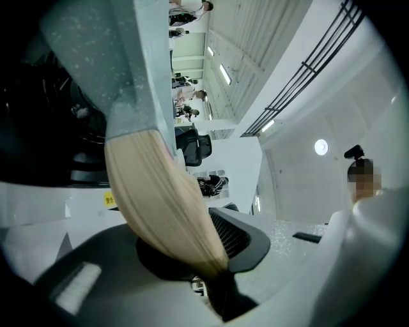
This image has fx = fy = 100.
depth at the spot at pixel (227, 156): 338 centimetres
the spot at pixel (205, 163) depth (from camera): 325 centimetres
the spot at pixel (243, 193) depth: 320 centimetres
